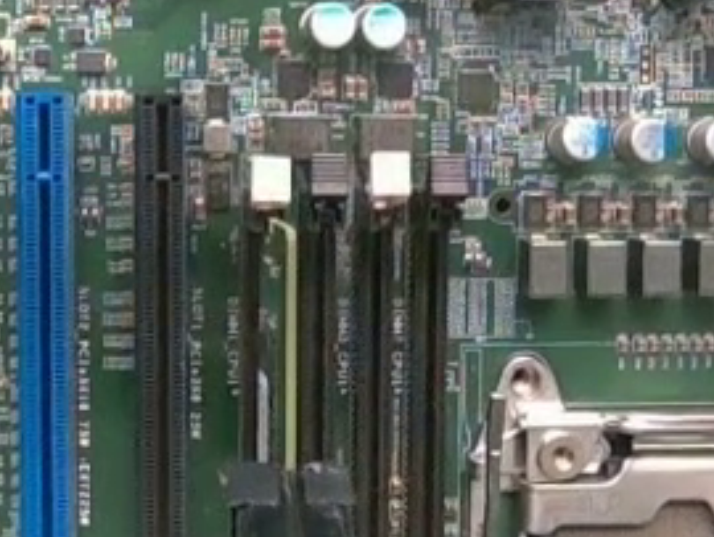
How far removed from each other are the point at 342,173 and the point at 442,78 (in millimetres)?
33

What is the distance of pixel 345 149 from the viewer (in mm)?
189

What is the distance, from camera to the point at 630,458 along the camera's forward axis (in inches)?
7.98

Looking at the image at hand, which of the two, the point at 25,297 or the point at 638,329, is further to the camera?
the point at 638,329

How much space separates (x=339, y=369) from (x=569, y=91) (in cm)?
6.6

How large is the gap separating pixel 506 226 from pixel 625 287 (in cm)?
2.4

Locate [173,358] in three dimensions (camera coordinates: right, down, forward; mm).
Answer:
(-33, 16, 188)

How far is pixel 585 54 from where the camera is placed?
0.644ft

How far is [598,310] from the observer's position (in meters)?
0.20

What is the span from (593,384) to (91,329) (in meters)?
0.09

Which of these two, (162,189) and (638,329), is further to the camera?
(638,329)

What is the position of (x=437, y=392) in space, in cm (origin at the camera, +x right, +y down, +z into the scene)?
(1.4, 2.2, 19.6)

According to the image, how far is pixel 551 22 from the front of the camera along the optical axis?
0.638ft

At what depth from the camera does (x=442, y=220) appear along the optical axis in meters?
0.19

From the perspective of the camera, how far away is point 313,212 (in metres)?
0.18

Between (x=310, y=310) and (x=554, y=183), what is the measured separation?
5.1 cm

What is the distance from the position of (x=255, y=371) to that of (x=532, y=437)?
0.05m

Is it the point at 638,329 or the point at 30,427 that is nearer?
the point at 30,427

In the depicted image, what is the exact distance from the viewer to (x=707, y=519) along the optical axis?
0.21 metres

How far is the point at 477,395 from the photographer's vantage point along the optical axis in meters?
0.20

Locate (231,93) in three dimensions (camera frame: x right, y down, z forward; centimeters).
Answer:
(-2.3, -3.2, 18.6)
